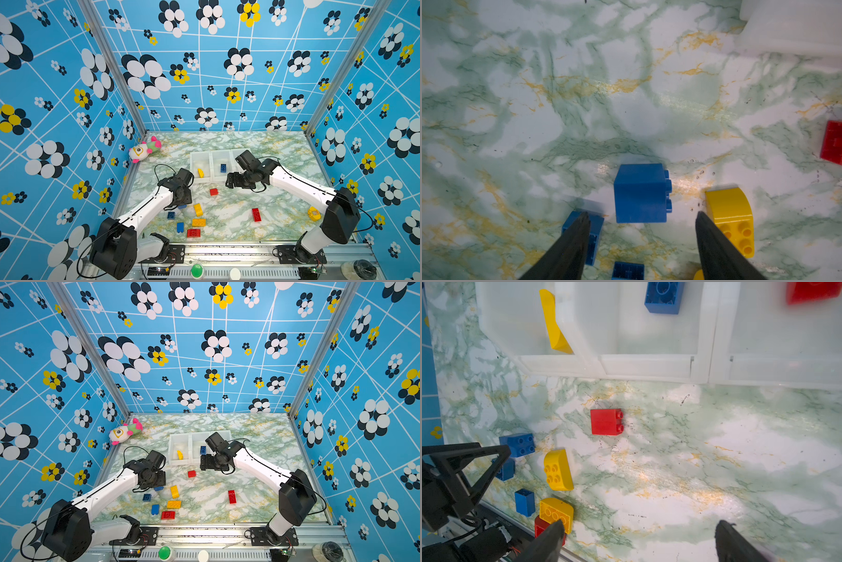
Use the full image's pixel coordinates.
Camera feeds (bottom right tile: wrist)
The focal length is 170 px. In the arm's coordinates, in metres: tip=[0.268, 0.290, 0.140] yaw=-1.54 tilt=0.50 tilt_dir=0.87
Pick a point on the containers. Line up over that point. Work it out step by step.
Containers: at (644, 367)
Going straight down, the gripper lands at: (674, 461)
Error right in the picture ≈ -0.024 m
Error up in the picture ≈ 0.098 m
Picture right, in the arm's axes = (cos(yaw), sin(yaw)) = (cos(-1.54), sin(-1.54)) = (0.031, -1.000)
Picture up, in the arm's axes = (-sin(yaw), cos(yaw)) = (1.000, 0.031)
Move = error right × picture right + error up × picture up = -0.024 × (0.031, -1.000) + 0.098 × (1.000, 0.031) = (0.097, 0.027) m
Target = tip + move = (0.268, 0.290) + (0.097, 0.027) = (0.365, 0.317) m
Length of the move = √(0.097² + 0.027²) = 0.101 m
Lined up already (within 0.02 m)? 0.101 ≥ 0.02, so no
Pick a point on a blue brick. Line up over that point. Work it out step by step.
Blue brick: at (663, 296)
Going straight down, the gripper lands at: (674, 461)
Error right in the picture ≈ -0.010 m
Error up in the picture ≈ 0.161 m
Picture right, in the arm's axes = (cos(yaw), sin(yaw)) = (cos(-1.54), sin(-1.54)) = (0.031, -1.000)
Picture up, in the arm's axes = (-sin(yaw), cos(yaw)) = (1.000, 0.031)
Move = error right × picture right + error up × picture up = -0.010 × (0.031, -1.000) + 0.161 × (1.000, 0.031) = (0.161, 0.015) m
Target = tip + move = (0.268, 0.290) + (0.161, 0.015) = (0.429, 0.305) m
Length of the move = √(0.161² + 0.015²) = 0.162 m
Lined up already (within 0.02 m)? 0.162 ≥ 0.02, so no
